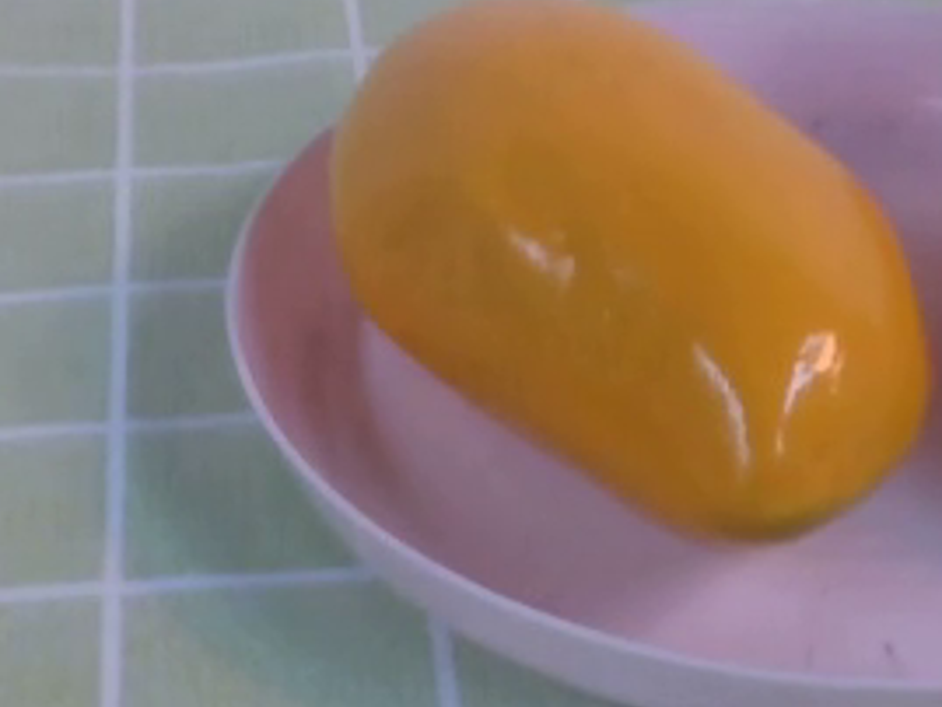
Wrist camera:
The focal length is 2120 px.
Q1. Before I do anything, I need to know how wide the mango near (586,229) is. In inches, please. Just the number.
A1. 2.4

Q2. How far away does the mango near (586,229) sit from the point where this was shot, in inches? Just the number.
A2. 11.9

